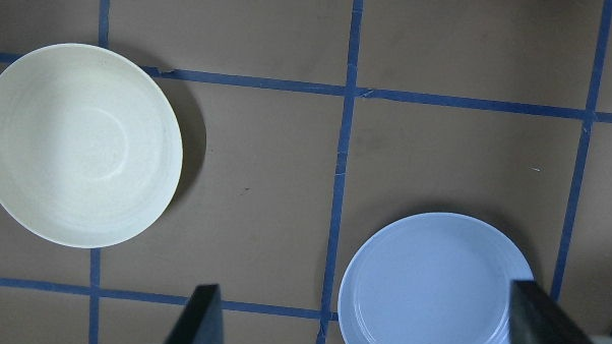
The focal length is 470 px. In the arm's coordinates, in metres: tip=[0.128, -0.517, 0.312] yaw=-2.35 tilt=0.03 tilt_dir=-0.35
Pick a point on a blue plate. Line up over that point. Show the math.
Blue plate: pixel (425, 290)
Going straight down, the gripper lands at: (344, 152)
Offset right in the picture ~ 0.083 m
Offset up in the picture ~ -0.148 m
Picture right, in the arm's axes = (cos(yaw), sin(yaw)) = (cos(-2.35), sin(-2.35)) = (-0.703, -0.711)
Picture up, in the arm's axes = (-sin(yaw), cos(yaw)) = (0.711, -0.703)
Move = offset right * picture right + offset up * picture up = 0.083 * (-0.703, -0.711) + (-0.148) * (0.711, -0.703) = (-0.164, 0.045) m
Goal = tip + move = (0.128, -0.517) + (-0.164, 0.045) = (-0.036, -0.472) m
Length of the move = sqrt((-0.164)**2 + 0.045**2) = 0.170 m
Lined up to begin with (within 0.02 m)? 0.170 >= 0.02, so no
